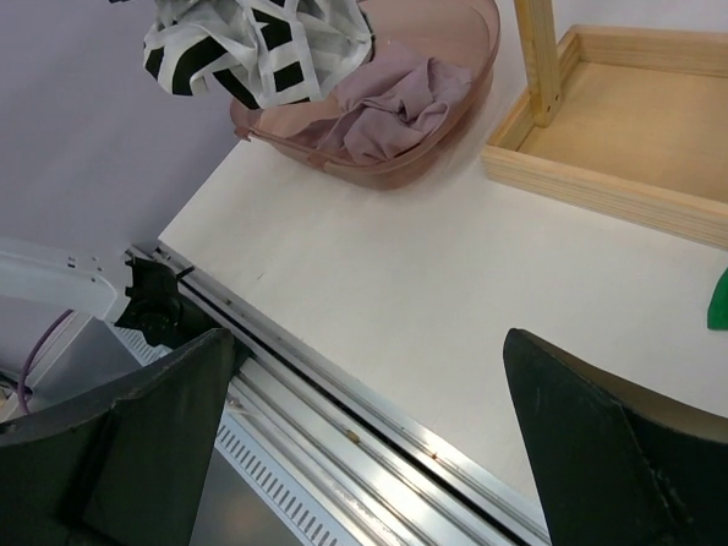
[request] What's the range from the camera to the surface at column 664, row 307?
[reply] about 0.457 metres
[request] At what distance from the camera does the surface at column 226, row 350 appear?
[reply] about 0.144 metres
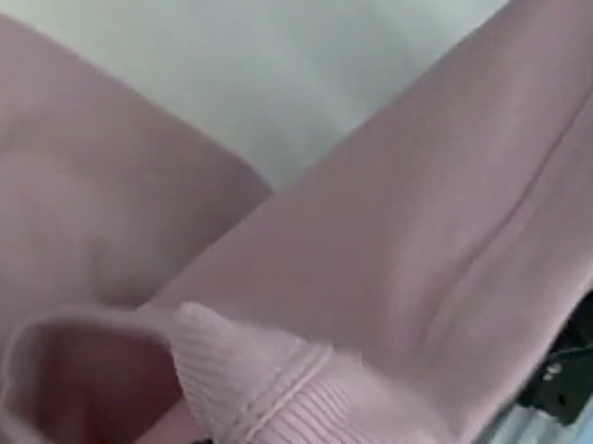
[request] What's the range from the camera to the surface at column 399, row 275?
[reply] about 0.197 metres
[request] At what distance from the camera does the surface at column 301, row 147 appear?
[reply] about 0.460 metres
